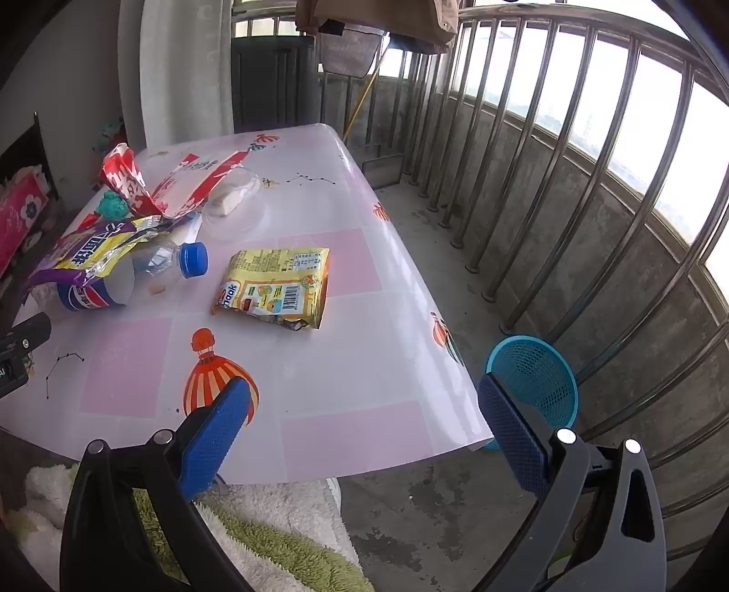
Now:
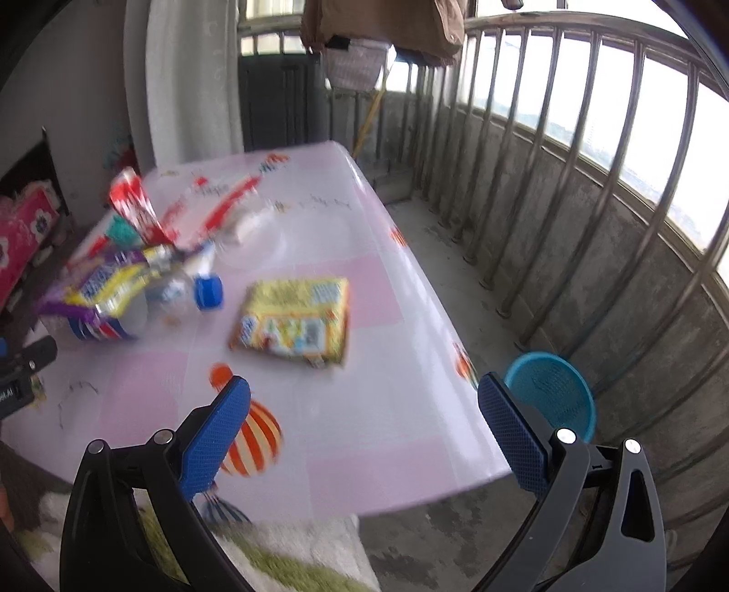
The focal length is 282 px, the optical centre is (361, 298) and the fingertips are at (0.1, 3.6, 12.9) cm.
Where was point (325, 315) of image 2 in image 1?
[305, 281]
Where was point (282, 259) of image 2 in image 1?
[266, 231]
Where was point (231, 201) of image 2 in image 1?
[219, 175]
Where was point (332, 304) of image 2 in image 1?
[313, 271]
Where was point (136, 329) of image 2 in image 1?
[123, 297]
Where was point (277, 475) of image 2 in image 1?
[251, 435]
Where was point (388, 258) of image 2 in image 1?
[370, 232]
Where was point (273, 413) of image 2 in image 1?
[250, 375]
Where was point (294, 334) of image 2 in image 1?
[274, 299]
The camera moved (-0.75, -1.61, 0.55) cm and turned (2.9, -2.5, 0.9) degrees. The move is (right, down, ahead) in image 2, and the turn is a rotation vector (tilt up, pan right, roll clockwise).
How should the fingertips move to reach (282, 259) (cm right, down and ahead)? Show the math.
Match in image 1: (266, 231)
Lens distortion: too large to triangulate
Depth ≈ 30.2 cm
Right of the camera ≈ -8.7 cm
Down from the camera ≈ -4.4 cm
From the fingertips = (right, down, depth) - fingertips = (-8.7, -4.4, 30.2) - (0.1, 3.6, 12.9) = (-8.8, -8.0, 17.3) cm
Would closing now pinch that exact spot? no
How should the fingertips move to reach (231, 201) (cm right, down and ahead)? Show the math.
Match in image 1: (219, 175)
Lens distortion: too large to triangulate
Depth ≈ 28.8 cm
Right of the camera ≈ -15.1 cm
Down from the camera ≈ -11.4 cm
From the fingertips = (right, down, depth) - fingertips = (-15.1, -11.4, 28.8) - (0.1, 3.6, 12.9) = (-15.2, -15.0, 15.9) cm
Would closing now pinch that exact spot? no
